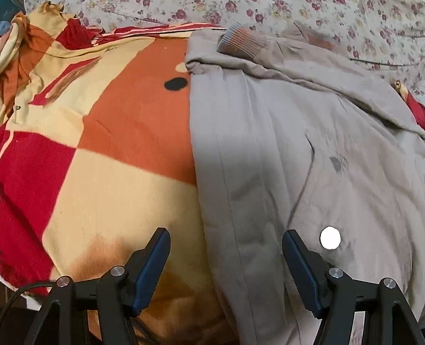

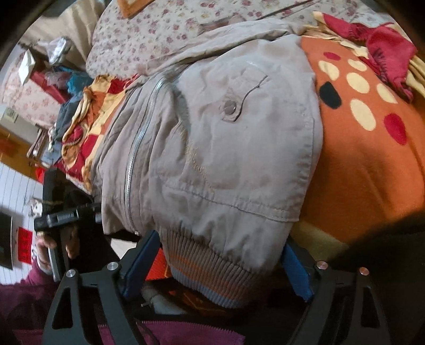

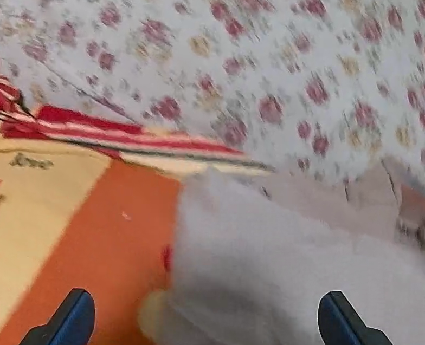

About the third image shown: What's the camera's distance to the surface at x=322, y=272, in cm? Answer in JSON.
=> {"value_cm": 24.4}
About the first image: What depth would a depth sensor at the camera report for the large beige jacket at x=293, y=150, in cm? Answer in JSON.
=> {"value_cm": 15.2}
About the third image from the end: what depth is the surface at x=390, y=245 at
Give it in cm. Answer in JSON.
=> {"value_cm": 11.3}
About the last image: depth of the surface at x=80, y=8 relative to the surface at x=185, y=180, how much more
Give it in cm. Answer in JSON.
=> {"value_cm": 6.5}
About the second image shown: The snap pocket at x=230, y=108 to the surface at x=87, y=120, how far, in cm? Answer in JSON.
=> {"value_cm": 74.5}
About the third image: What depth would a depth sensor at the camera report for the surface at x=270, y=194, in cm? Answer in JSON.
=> {"value_cm": 32.3}
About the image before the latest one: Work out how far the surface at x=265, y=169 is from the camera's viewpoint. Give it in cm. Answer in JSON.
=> {"value_cm": 10.2}
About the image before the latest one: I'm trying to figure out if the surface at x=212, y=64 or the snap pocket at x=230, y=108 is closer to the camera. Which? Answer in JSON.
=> {"value": "snap pocket at x=230, y=108"}
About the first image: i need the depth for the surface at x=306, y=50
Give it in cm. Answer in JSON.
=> {"value_cm": 27.9}
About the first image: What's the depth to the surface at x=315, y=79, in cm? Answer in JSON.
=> {"value_cm": 21.2}
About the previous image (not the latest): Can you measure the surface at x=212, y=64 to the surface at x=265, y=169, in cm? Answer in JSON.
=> {"value_cm": 16.7}
